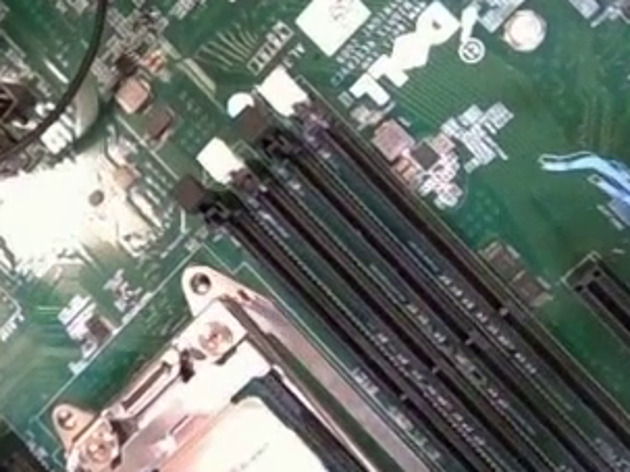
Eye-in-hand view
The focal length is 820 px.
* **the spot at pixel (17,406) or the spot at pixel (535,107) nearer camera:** the spot at pixel (535,107)
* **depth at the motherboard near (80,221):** 20.9 cm
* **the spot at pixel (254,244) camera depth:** 19.7 cm
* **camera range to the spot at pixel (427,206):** 19.3 cm
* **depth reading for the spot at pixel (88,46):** 20.3 cm
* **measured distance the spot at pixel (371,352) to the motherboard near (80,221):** 8.2 cm
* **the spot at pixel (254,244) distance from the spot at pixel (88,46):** 6.4 cm
